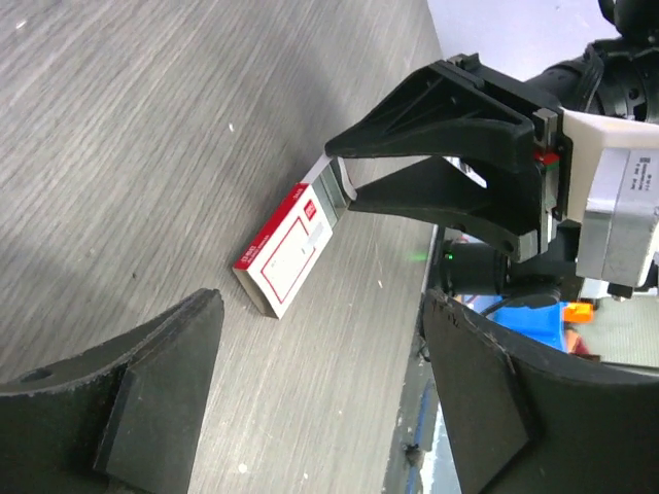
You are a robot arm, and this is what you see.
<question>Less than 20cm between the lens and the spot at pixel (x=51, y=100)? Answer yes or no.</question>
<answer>yes</answer>
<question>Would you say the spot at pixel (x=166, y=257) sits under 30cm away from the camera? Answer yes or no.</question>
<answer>yes</answer>
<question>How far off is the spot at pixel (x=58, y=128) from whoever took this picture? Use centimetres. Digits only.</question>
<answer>13.5</answer>
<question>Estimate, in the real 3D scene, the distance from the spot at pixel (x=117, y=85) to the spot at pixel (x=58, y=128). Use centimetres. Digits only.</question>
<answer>3.0</answer>
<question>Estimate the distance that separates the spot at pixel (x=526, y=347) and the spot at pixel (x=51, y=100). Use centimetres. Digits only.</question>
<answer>16.1</answer>
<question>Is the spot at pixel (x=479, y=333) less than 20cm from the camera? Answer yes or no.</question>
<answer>yes</answer>
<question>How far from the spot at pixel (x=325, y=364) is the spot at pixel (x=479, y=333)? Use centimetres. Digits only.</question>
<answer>18.9</answer>
